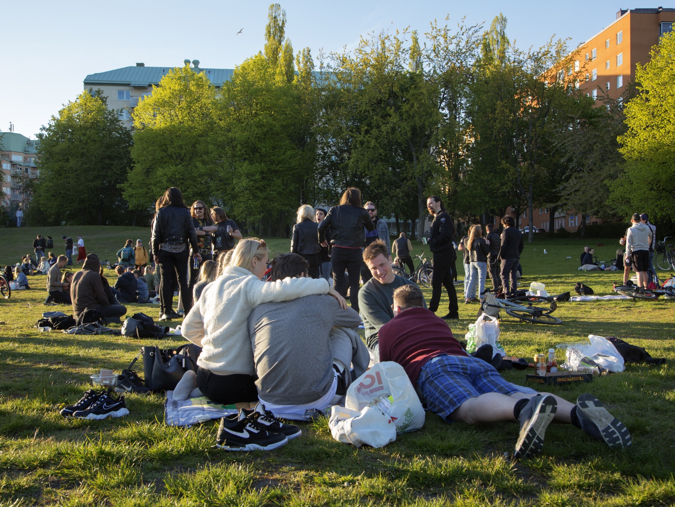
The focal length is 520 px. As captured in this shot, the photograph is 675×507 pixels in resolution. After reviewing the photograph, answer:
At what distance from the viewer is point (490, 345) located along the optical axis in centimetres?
497

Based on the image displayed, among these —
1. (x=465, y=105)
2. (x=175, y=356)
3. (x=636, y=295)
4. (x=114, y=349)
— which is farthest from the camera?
(x=465, y=105)

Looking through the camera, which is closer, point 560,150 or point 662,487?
point 662,487

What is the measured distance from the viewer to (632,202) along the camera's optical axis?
99.3ft

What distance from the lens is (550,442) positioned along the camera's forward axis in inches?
128

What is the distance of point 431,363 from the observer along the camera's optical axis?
3.81 m

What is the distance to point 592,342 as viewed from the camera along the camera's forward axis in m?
5.44

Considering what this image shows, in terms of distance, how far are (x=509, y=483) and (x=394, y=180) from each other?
39.1m

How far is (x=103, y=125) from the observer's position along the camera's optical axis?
52.0 m

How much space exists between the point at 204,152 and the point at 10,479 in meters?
43.3

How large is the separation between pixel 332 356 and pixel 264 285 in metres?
0.87

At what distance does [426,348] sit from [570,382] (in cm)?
167

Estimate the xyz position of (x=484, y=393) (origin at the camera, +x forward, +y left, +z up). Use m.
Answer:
(3.71, -1.06, -1.00)

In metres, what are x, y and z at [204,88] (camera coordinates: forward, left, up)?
(45.65, 11.71, 14.52)

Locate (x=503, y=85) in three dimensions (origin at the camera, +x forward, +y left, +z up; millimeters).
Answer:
(39748, -12815, 12985)

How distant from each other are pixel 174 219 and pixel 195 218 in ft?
3.89

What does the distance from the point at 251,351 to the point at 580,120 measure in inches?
1721

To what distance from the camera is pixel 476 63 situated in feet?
133

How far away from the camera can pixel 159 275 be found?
12.8 m

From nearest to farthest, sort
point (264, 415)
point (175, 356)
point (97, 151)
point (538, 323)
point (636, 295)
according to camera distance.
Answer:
point (264, 415) < point (175, 356) < point (538, 323) < point (636, 295) < point (97, 151)

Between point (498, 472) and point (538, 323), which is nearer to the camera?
point (498, 472)

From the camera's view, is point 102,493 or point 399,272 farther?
point 399,272

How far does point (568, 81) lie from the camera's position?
131ft
